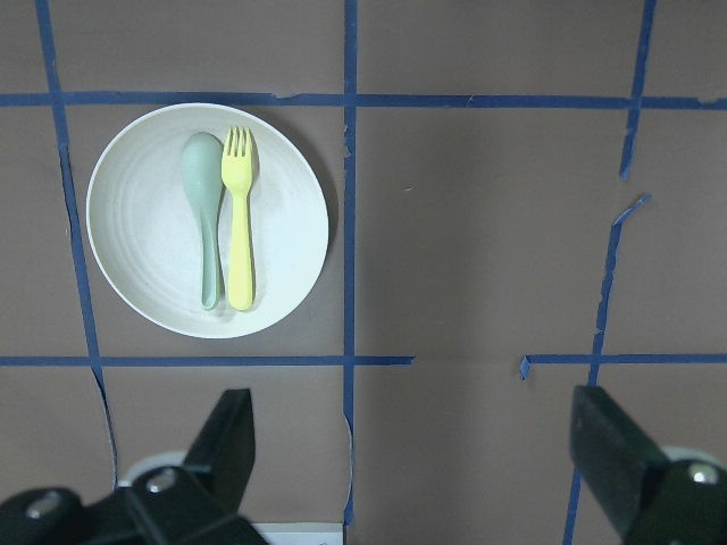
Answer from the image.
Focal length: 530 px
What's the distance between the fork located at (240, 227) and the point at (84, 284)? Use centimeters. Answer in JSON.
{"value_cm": 15.8}
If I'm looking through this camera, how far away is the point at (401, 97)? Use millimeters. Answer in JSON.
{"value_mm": 439}
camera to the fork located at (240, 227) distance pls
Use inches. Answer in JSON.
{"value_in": 17.9}
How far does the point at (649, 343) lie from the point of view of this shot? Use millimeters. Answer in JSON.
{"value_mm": 514}
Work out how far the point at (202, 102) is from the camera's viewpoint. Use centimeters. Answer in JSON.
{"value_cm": 41.7}
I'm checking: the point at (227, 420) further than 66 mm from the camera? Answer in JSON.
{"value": true}
